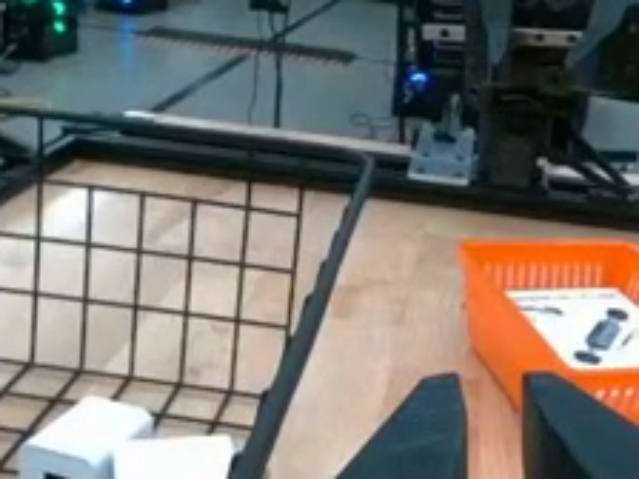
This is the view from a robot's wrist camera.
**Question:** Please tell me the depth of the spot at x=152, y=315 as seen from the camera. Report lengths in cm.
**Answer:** ~52.5 cm

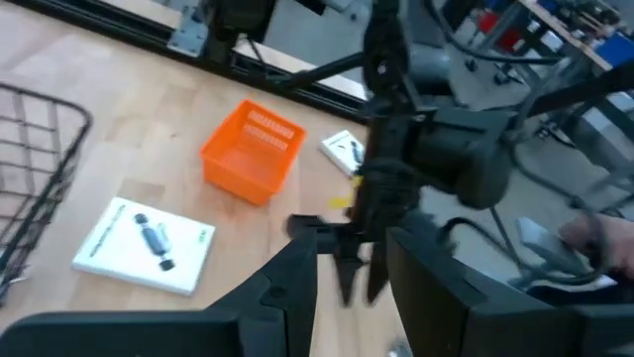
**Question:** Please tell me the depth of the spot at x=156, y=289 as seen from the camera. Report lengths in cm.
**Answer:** ~32.9 cm

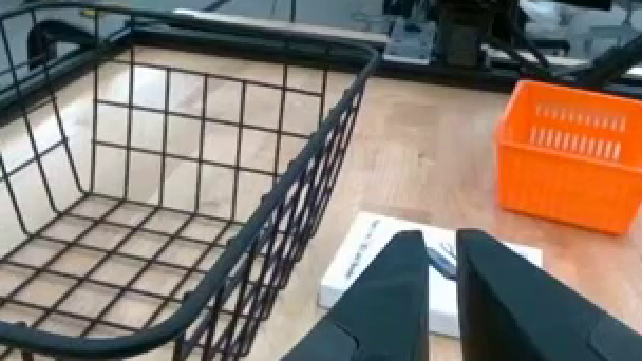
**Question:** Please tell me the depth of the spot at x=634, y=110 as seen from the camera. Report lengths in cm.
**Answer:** ~53.7 cm

